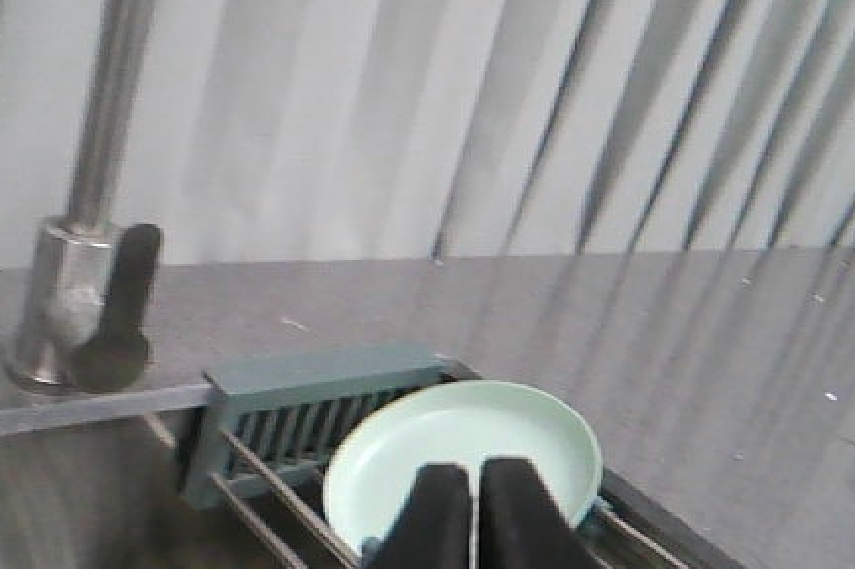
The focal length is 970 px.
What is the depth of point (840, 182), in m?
1.543
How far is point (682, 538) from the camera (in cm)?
62.1
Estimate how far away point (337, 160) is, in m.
0.822
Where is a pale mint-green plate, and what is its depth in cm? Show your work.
Location: (461, 422)
Opposite edges: (327, 473), (597, 444)
Size in the image = √((597 − 327)² + (473 − 444)²) = 272 px
Real size ≈ 18.2 cm
Depth = focal length × real size ÷ size in the image = 970 × 18.2 ÷ 272 = 64.9 cm
